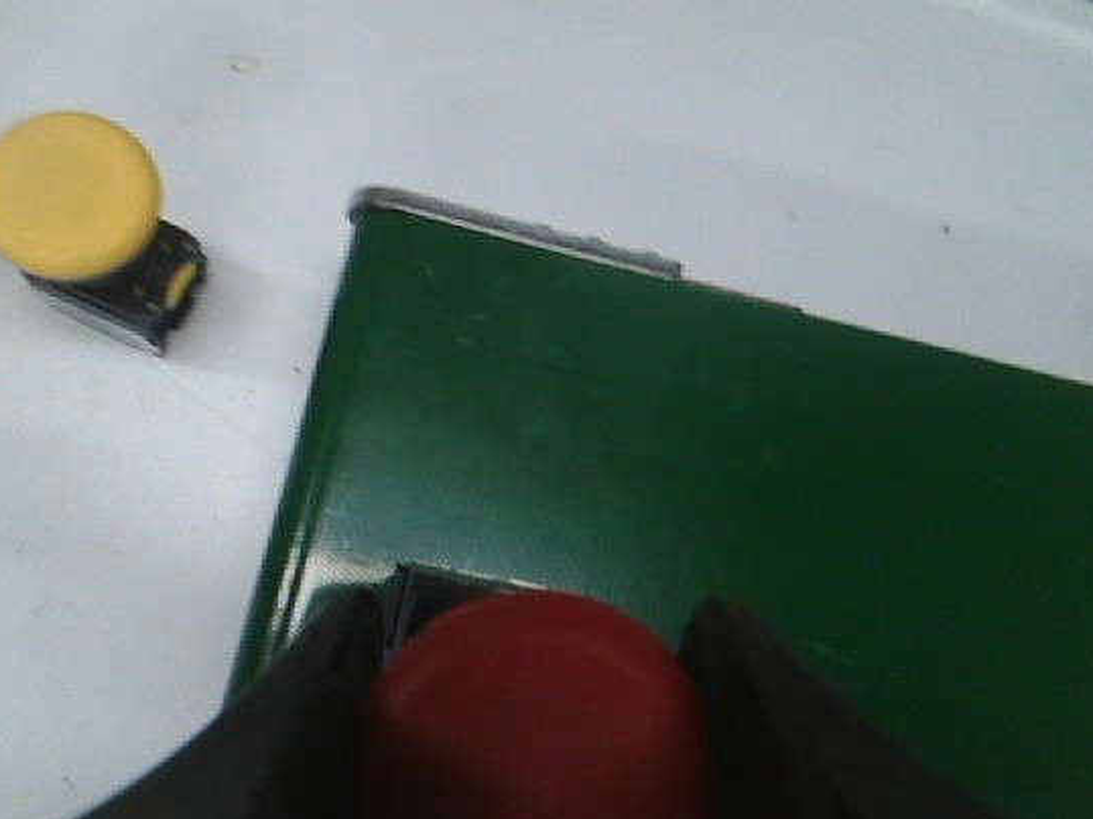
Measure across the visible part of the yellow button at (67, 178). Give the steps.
Physical size ≈ 3.7 cm
Edges: (67, 112), (67, 281)
Size in pixels = 281 - 112 = 169 px
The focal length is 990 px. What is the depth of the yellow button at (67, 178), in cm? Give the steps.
Depth = focal length × physical size / size in pixels = 990 × 3.7 / 169 = 21.7 cm
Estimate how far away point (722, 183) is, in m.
0.33
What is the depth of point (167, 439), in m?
0.28
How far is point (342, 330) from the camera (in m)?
0.23
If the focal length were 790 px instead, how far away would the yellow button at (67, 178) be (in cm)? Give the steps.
Depth = focal length × physical size / size in pixels = 790 × 3.7 / 169 = 17.3 cm
